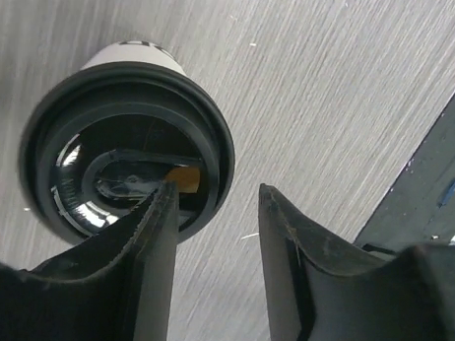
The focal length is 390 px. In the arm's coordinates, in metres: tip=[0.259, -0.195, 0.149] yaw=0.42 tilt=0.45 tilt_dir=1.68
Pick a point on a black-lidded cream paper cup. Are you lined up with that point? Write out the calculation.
Black-lidded cream paper cup: pixel (122, 141)
Where the gripper would land: (213, 172)
Error right in the picture ≈ -0.036 m
Error up in the picture ≈ 0.014 m
Picture right, in the arm's axes = (cos(yaw), sin(yaw)) = (cos(0.42), sin(0.42)) = (0.913, 0.408)
Picture up, in the arm's axes = (-sin(yaw), cos(yaw)) = (-0.408, 0.913)
Move = error right * picture right + error up * picture up = -0.036 * (0.913, 0.408) + 0.014 * (-0.408, 0.913) = (-0.039, -0.002) m
Goal = tip + move = (0.259, -0.195) + (-0.039, -0.002) = (0.220, -0.197) m
Distance to move = sqrt((-0.039)^2 + (-0.002)^2) = 0.039 m
Lined up (within 0.02 m)? 0.039 >= 0.02, so no
